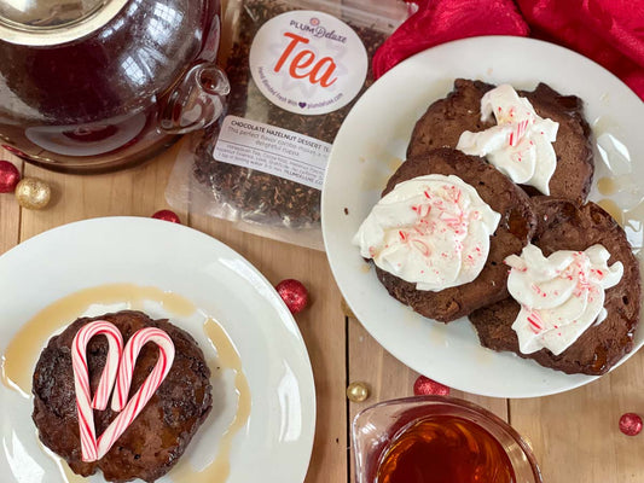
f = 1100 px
The distance between the lens and the white label on tea package at <308, 62> is 631 millimeters.
Measured along its longest side, the red and white candy cane at <85, 379> is about 72 millimeters.
The real-world width of the stack of chocolate pancakes at <523, 226> is close to 116 millimeters.
